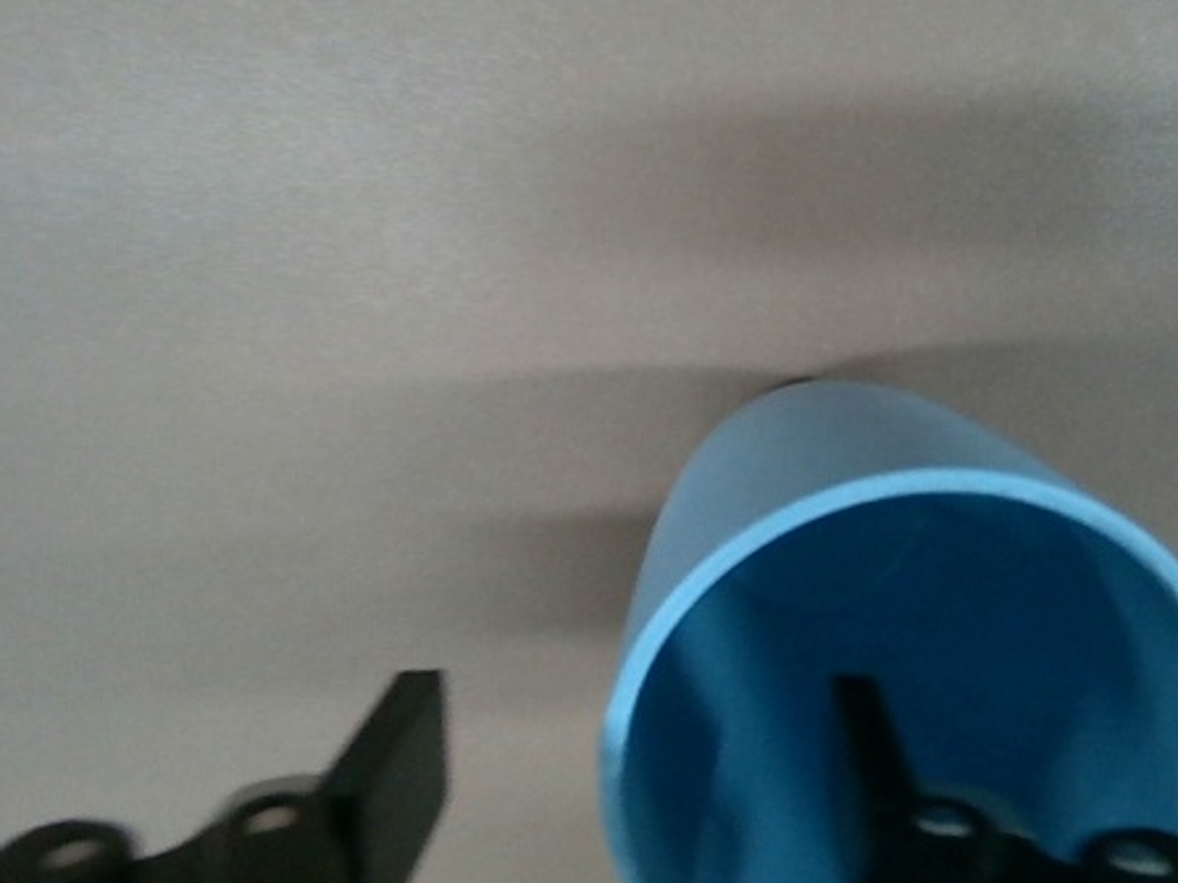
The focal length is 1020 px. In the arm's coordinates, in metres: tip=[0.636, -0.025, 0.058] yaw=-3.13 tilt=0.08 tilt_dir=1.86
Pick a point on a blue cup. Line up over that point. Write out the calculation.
Blue cup: pixel (1113, 700)
Spot straight below the gripper: (643, 617)
Gap right in the image ~ 0.071 m
Gap up in the image ~ 0.015 m (measured in the arm's xy plane; from this camera angle, the point appears below the landing spot)
Image right, in the arm's axes = (cos(yaw), sin(yaw)) = (cos(-3.13), sin(-3.13)) = (-1.000, -0.012)
Image up, in the arm's axes = (-sin(yaw), cos(yaw)) = (0.012, -1.000)
Move = gap right * image right + gap up * image up = 0.071 * (-1.000, -0.012) + 0.015 * (0.012, -1.000) = (-0.071, -0.016) m
Goal = tip + move = (0.636, -0.025) + (-0.071, -0.016) = (0.565, -0.041) m
Length of the move = sqrt((-0.071)**2 + (-0.016)**2) = 0.073 m
Lined up before the move (within 0.02 m)? 0.073 >= 0.02, so no
